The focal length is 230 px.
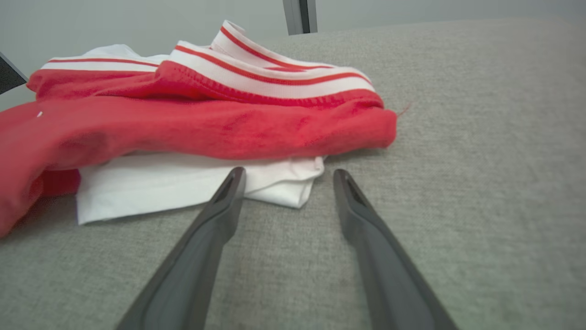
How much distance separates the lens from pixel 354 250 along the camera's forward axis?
85 millimetres

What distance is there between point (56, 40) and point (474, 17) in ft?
3.677

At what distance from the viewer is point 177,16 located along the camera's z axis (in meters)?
0.550

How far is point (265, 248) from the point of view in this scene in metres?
0.091

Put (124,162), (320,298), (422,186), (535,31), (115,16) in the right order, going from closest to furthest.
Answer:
(320,298) → (422,186) → (124,162) → (535,31) → (115,16)

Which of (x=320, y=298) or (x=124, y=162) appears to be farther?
(x=124, y=162)

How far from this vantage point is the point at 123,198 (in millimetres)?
111

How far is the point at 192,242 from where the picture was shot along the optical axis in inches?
2.69

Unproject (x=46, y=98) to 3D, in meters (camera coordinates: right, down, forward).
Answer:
(-0.187, -0.049, 0.161)

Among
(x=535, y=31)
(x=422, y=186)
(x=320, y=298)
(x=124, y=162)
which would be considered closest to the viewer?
(x=320, y=298)

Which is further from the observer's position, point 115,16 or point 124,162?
point 115,16

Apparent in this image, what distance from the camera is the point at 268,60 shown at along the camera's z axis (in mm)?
160

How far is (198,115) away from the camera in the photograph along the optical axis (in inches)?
4.37

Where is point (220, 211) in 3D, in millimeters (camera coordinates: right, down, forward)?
(-25, 18, 80)

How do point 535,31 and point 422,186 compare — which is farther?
point 535,31

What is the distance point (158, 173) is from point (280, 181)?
66 mm

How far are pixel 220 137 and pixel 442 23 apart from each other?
24.7cm

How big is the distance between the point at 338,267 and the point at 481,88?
0.458ft

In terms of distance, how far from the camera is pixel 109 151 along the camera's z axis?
110 mm

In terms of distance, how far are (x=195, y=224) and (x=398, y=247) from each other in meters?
0.065

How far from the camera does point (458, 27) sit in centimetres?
20.3

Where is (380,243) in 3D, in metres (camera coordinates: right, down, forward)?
(0.028, 0.025, 0.070)

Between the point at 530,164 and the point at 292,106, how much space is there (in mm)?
116
